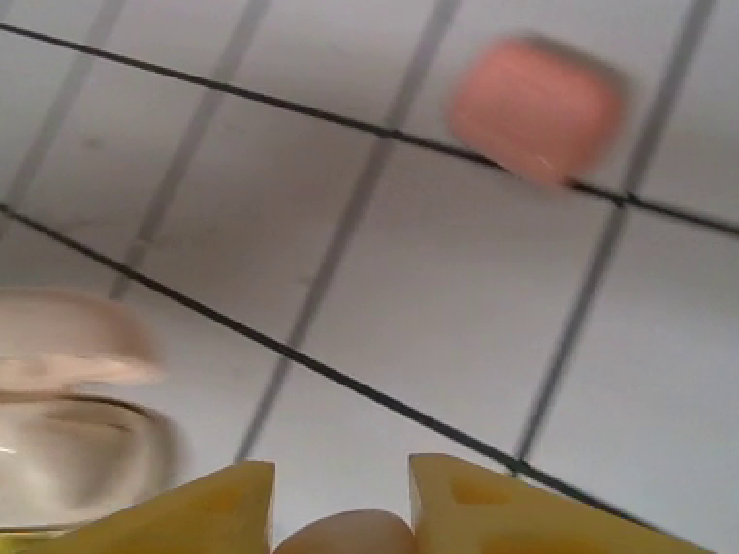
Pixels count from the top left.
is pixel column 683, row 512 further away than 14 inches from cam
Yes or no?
no
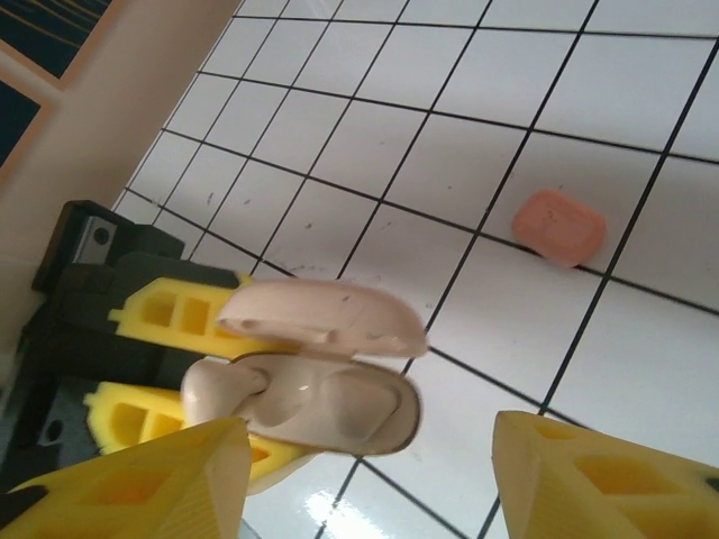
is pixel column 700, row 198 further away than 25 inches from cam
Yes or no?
no
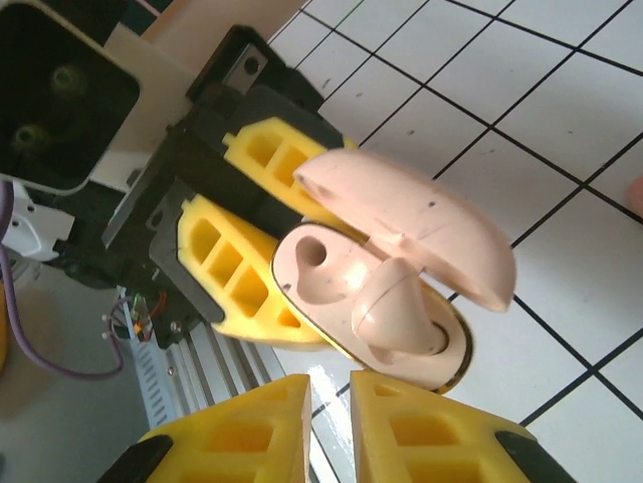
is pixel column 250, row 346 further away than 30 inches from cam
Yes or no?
no
